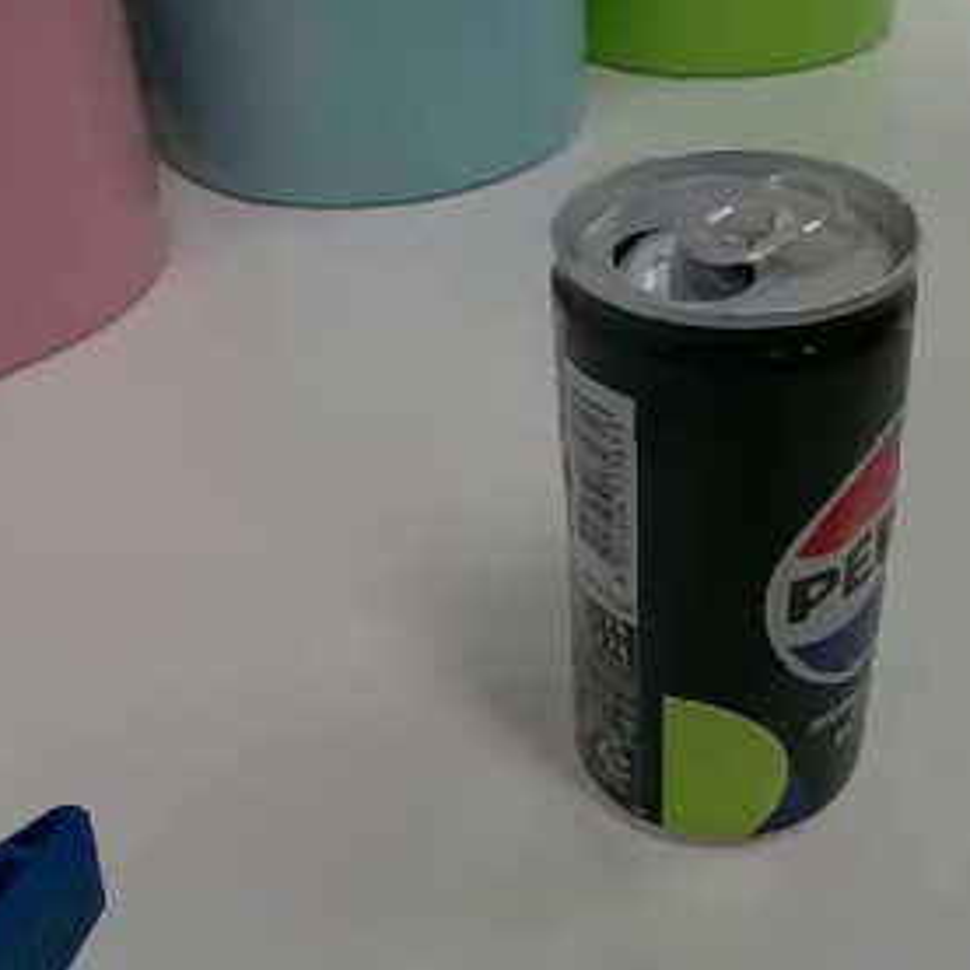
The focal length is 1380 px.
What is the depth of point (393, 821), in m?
0.238
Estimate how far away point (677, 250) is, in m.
0.193
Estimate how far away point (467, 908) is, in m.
0.222
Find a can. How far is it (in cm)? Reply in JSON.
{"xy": [733, 383], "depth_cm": 17.9}
